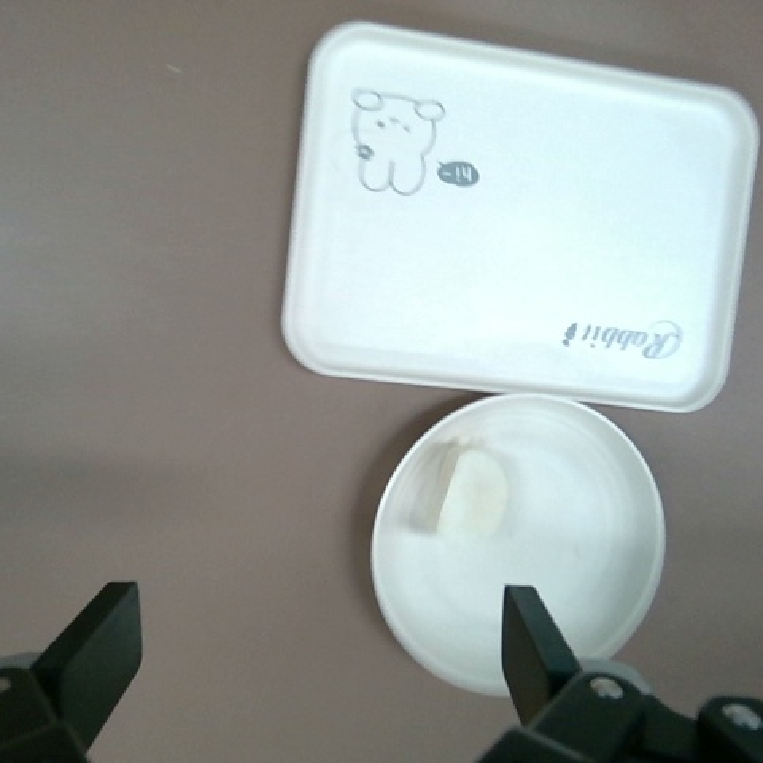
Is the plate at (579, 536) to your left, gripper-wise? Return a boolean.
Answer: False
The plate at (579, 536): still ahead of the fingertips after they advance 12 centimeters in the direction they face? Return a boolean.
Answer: True
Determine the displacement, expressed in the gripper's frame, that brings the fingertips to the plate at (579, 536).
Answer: Right: 16.0 centimeters; down: 6.2 centimeters; forward: 25.2 centimeters
